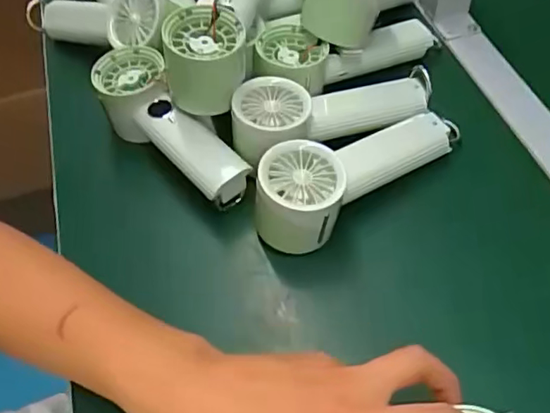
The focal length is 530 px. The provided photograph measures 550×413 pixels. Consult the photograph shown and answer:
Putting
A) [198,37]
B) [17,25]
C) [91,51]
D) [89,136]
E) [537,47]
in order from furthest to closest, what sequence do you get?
[17,25], [537,47], [89,136], [91,51], [198,37]

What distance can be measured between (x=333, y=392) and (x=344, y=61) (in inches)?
11.91

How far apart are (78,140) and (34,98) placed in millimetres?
691

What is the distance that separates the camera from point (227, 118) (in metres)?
0.44

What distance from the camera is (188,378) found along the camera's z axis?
274mm

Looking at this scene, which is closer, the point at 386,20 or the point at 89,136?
the point at 386,20

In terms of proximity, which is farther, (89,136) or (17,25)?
(17,25)

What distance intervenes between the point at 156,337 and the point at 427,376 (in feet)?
0.49

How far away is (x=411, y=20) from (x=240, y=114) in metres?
0.22

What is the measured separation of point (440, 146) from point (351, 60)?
11.2cm

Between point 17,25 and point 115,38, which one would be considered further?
point 17,25

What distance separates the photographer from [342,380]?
0.27 metres

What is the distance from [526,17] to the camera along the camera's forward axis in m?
0.74

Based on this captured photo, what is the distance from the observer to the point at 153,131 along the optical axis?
45.4cm

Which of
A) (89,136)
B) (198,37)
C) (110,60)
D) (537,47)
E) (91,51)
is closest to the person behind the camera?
(198,37)

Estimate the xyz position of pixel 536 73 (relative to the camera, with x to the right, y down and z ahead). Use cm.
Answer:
(41.3, -20.9, 83.5)

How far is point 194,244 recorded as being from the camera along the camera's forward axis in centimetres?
63.6

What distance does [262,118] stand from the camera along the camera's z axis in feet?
1.38

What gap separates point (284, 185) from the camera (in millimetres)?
378

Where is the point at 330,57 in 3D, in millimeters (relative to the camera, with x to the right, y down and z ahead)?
(48, -130, 462)

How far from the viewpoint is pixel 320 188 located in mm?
379

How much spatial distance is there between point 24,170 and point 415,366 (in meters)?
1.28

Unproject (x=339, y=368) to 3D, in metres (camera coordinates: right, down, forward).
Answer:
(0.034, 0.085, 0.279)
